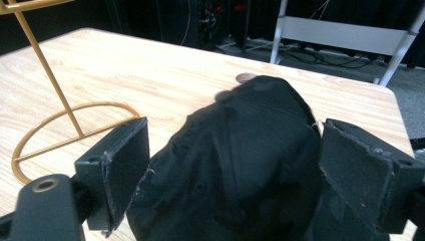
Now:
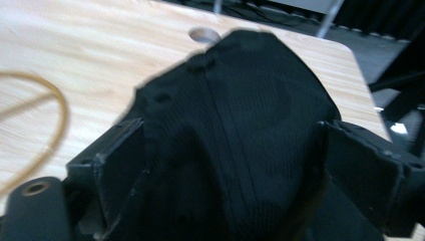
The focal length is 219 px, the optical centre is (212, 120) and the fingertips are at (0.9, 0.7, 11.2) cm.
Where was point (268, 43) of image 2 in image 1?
[275, 86]
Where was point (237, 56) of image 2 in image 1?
[249, 94]
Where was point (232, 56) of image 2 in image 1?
[246, 93]
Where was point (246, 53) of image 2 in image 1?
[256, 92]
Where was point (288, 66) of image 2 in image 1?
[282, 101]
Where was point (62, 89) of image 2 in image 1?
[141, 115]
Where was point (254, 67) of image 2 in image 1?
[257, 101]
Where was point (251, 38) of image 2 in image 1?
[264, 82]
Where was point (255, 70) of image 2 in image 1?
[257, 103]
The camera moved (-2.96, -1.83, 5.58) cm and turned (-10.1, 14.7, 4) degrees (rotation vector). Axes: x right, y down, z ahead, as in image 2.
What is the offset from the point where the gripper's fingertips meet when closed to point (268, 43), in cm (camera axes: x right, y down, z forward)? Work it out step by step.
Same point in image 1: (275, 86)
Lens distortion: small
With the camera's turn undone = (275, 86) rotated by (10.1, -14.7, -4) degrees = (215, 44)
Parallax in x = 215 - 268 = -53 px
Pixels from centre = 215 - 212 = 3 px
Depth = (focal length · move right - pixels from centre · move ahead) / parallax = (219 · (-2.96) - 3 · 5.58) / (-53) = (-648.24 - 16.74) / (-53) = -664.98 / (-53) = 12.5 cm
Right of the camera = (x - centre x) · depth / focal length = (268 - 212) · 12.5 / 219 = 3.2 cm
Down from the camera = (y - centre y) · depth / focal length = (43 - 120) · 12.5 / 219 = -4.4 cm
Offset = (right, down, depth) - fingertips = (3.2, -4.4, 12.5) - (0.9, 0.7, 11.2) = (2.3, -5.1, 1.3) cm
Would the fingertips close on that exact spot? no
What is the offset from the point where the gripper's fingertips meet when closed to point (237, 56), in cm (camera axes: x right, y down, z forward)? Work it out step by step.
Same point in image 1: (249, 94)
Lens distortion: small
With the camera's turn undone = (249, 94) rotated by (10.1, -14.7, -4) degrees = (189, 53)
Parallax in x = 189 - 237 = -48 px
Pixels from centre = 189 - 212 = -23 px
Depth = (focal length · move right - pixels from centre · move ahead) / parallax = (219 · (-2.96) - (-23) · 5.58) / (-48) = (-648.24 - (-128.34)) / (-48) = -519.9 / (-48) = 10.8 cm
Right of the camera = (x - centre x) · depth / focal length = (237 - 212) · 10.8 / 219 = 1.2 cm
Down from the camera = (y - centre y) · depth / focal length = (56 - 120) · 10.8 / 219 = -3.2 cm
Offset = (right, down, depth) - fingertips = (1.2, -3.2, 10.8) - (0.9, 0.7, 11.2) = (0.3, -3.9, -0.4) cm
Would the fingertips close on that exact spot? no
